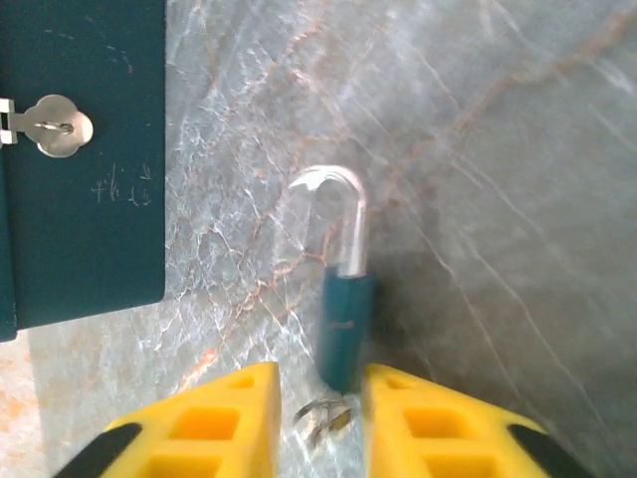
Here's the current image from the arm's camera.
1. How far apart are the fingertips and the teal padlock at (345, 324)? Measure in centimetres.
Estimated at 1.7 cm.
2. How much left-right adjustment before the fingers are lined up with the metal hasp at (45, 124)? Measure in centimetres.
My estimate is 10.4 cm left.
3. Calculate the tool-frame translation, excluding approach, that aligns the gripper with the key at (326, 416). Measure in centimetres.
Move 0.1 cm right and 2.7 cm down.
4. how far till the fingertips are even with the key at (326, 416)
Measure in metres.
The key at (326, 416): 0.012 m.
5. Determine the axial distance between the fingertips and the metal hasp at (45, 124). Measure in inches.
3.1 in or so.
